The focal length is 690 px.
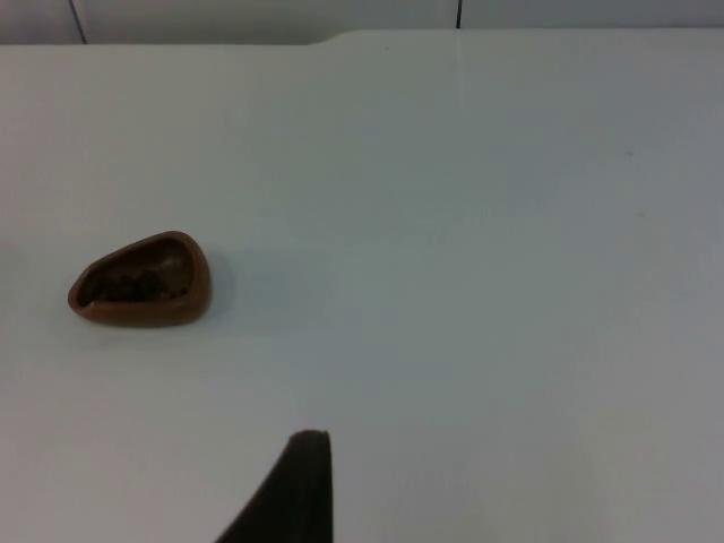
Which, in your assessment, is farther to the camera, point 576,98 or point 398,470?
point 576,98

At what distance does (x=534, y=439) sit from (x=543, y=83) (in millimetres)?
383

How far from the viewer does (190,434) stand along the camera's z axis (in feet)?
1.405

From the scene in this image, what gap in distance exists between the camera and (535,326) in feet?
1.565

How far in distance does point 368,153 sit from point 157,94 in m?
0.219

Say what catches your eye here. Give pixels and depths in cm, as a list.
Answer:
- white table (475,284): 50.3 cm
- grey wall (261,17): 72.0 cm
- brown cup (141,279): 50.5 cm

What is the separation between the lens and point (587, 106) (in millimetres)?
637

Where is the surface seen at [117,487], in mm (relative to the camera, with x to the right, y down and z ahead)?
(-143, 115, 407)

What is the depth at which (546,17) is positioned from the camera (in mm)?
714

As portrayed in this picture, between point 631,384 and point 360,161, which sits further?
point 360,161

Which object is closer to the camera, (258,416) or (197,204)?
(258,416)

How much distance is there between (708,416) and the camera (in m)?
0.430

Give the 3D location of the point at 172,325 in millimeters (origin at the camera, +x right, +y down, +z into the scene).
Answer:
(-131, 24, 482)

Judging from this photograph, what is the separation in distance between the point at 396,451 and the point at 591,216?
0.257 metres

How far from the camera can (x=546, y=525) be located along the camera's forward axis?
15.27 inches

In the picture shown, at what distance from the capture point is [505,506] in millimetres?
396

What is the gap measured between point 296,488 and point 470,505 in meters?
0.324

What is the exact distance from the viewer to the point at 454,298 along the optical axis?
0.494 meters
